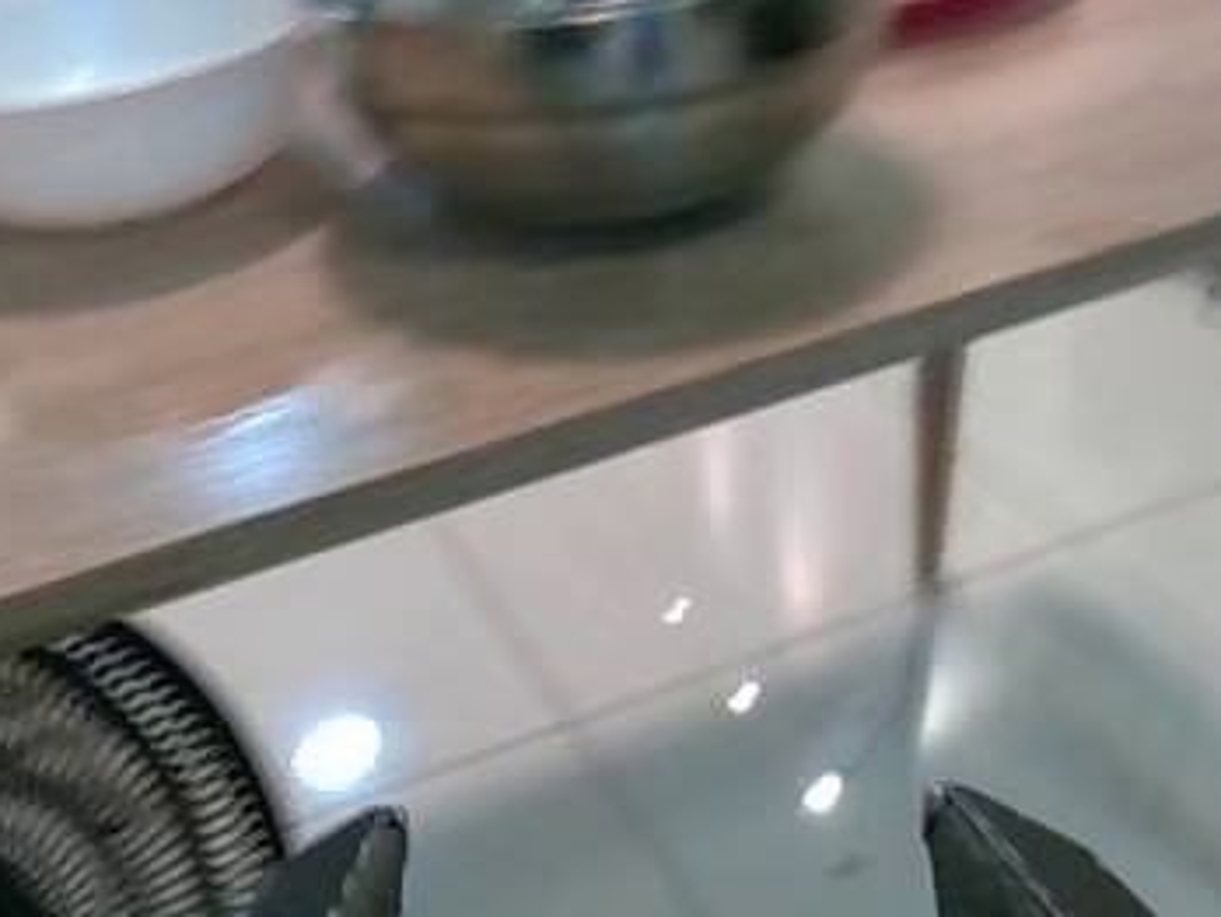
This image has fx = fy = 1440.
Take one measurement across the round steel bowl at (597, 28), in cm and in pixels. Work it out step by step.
True span ≈ 13.9 cm
Endpoints: (341, 28), (876, 28)
Apparent span = 876 - 341 = 535 px
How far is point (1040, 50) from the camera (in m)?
0.462
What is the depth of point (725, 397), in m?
0.338
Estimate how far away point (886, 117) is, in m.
0.432
